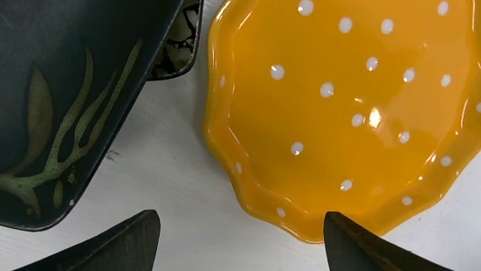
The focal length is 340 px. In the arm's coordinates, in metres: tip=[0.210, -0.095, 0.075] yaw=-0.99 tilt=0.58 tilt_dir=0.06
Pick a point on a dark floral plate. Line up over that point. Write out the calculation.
Dark floral plate: pixel (72, 35)
Spot straight below the gripper: (212, 169)
Error right in the picture ~ -0.059 m
Error up in the picture ~ 0.074 m
Picture right, in the arm's axes = (cos(yaw), sin(yaw)) = (cos(-0.99), sin(-0.99)) = (0.549, -0.836)
Picture up, in the arm's axes = (-sin(yaw), cos(yaw)) = (0.836, 0.549)
Move = error right * picture right + error up * picture up = -0.059 * (0.549, -0.836) + 0.074 * (0.836, 0.549) = (0.029, 0.090) m
Target = tip + move = (0.210, -0.095) + (0.029, 0.090) = (0.239, -0.005) m
Length of the move = sqrt(0.029**2 + 0.090**2) = 0.095 m
Lined up already (within 0.02 m)? 0.095 >= 0.02, so no
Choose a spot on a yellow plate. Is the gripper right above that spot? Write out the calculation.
Yellow plate: pixel (359, 76)
Spot straight below the gripper: (212, 169)
Error right in the picture ~ 0.087 m
Error up in the picture ~ 0.053 m
Picture right, in the arm's axes = (cos(yaw), sin(yaw)) = (cos(-0.99), sin(-0.99)) = (0.549, -0.836)
Picture up, in the arm's axes = (-sin(yaw), cos(yaw)) = (0.836, 0.549)
Move = error right * picture right + error up * picture up = 0.087 * (0.549, -0.836) + 0.053 * (0.836, 0.549) = (0.092, -0.044) m
Target = tip + move = (0.210, -0.095) + (0.092, -0.044) = (0.302, -0.139) m
Length of the move = sqrt(0.092**2 + (-0.044)**2) = 0.102 m
Lined up (within 0.02 m)? 0.102 >= 0.02, so no
